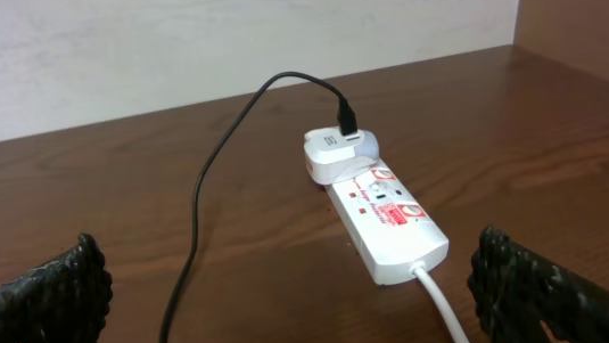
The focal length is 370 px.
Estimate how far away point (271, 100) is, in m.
0.59
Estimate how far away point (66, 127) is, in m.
0.59
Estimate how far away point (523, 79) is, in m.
0.55
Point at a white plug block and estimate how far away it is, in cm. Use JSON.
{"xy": [398, 239], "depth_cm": 28.1}
